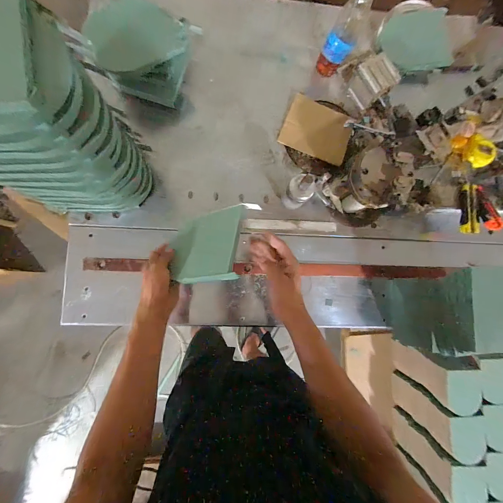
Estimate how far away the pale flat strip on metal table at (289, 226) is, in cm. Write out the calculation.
Edge pixels: (242, 224), (336, 227)
Real size across the line of sight ≈ 22.5 cm
Size in pixels = sqrt((336 - 242)^2 + (227 - 224)^2) = 94 px
Focal length ≈ 250 px
Distance = focal length * real size / size in pixels = 250 * 22.5 / 94 = 59.8 cm
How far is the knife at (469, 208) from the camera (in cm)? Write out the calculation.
Edge pixels: (468, 183), (470, 233)
Real size across the line of sight ≈ 11.8 cm
Size in pixels = sqrt((470 - 468)^2 + (233 - 183)^2) = 50 px
Distance = focal length * real size / size in pixels = 250 * 11.8 / 50 = 59.0 cm
